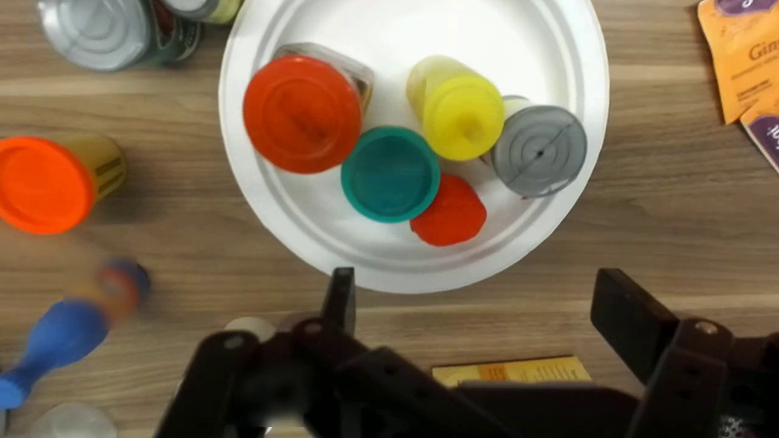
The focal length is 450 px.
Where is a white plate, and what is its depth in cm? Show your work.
Position in the image: (528, 41)
Opposite edges: (226, 146), (601, 146)
Size in the image = 601 - 226 = 375 px
Actual size ≈ 21.7 cm
Distance = focal length × actual size / size in the image = 450 × 21.7 / 375 = 26.0 cm
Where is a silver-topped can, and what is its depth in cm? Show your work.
Position in the image: (112, 35)
Opposite edges: (46, 35), (201, 35)
Size in the image = 201 - 46 = 155 px
Actual size ≈ 7.1 cm
Distance = focal length × actual size / size in the image = 450 × 7.1 / 155 = 20.6 cm
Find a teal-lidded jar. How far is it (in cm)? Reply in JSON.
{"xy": [391, 171], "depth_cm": 22.7}
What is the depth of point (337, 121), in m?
0.16
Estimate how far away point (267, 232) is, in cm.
29.4
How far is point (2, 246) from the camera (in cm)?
29.2
